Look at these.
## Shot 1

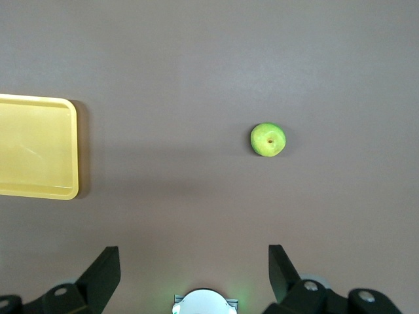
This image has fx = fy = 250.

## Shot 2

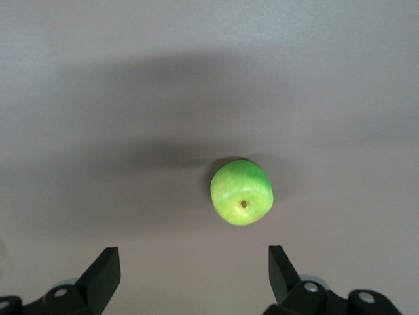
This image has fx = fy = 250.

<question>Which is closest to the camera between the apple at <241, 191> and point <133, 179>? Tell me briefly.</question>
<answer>The apple at <241, 191>, it seems.</answer>
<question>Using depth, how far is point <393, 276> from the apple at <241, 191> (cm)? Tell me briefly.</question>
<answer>~34.9cm</answer>
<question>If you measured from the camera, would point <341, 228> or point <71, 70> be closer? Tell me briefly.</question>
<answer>Point <71, 70>, it seems.</answer>
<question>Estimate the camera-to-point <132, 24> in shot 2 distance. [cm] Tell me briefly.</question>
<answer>29.3cm from the camera.</answer>
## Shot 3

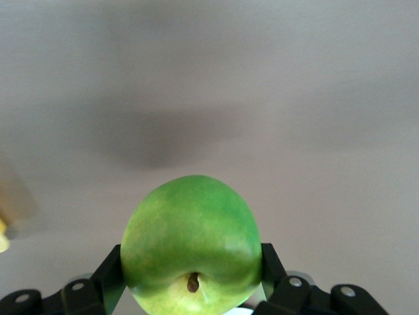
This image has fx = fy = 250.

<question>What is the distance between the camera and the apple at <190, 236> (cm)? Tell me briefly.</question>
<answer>The apple at <190, 236> sits about 11.8cm away.</answer>
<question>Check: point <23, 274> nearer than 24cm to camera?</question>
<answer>no</answer>
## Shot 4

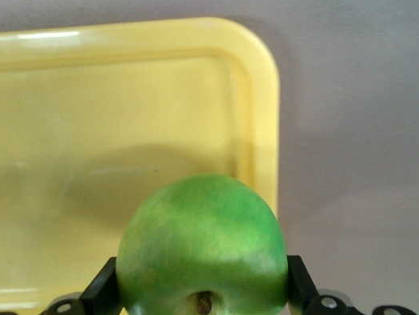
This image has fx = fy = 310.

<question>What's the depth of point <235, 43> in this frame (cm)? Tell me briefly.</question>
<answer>Close to 15.1cm.</answer>
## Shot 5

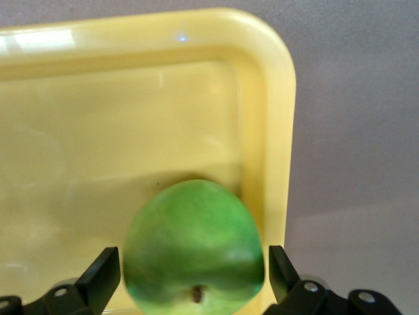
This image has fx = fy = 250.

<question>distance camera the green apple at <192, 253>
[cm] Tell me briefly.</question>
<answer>Close to 12.3cm.</answer>
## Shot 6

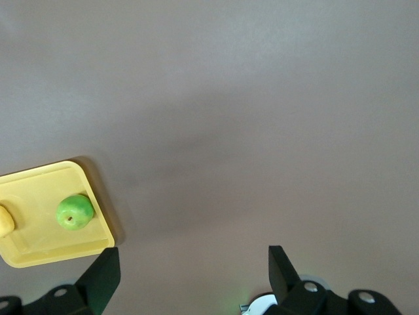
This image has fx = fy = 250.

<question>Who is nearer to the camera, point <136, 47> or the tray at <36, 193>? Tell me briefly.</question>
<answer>Point <136, 47> sits closer.</answer>
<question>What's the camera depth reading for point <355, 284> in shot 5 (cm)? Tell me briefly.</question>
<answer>Point <355, 284> in shot 5 sits about 24.0cm away.</answer>
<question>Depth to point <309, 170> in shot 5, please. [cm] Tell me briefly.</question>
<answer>Around 17.7cm.</answer>
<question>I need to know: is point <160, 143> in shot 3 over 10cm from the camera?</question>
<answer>yes</answer>
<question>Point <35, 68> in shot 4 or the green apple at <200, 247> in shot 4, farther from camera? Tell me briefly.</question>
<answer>I think point <35, 68> in shot 4.</answer>
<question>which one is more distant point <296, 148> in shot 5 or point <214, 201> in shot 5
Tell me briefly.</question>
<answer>Point <296, 148> in shot 5.</answer>
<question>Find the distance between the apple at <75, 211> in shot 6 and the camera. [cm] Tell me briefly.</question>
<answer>Roughly 58.2cm.</answer>
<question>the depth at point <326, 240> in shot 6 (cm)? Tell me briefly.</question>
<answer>Estimated at 64.8cm.</answer>
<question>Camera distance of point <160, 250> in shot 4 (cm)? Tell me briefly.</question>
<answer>12.1cm or so.</answer>
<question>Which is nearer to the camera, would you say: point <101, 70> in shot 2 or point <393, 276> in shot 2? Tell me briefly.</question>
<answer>Point <101, 70> in shot 2 is in front.</answer>
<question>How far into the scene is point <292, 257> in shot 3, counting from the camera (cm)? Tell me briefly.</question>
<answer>Approximately 46.0cm.</answer>
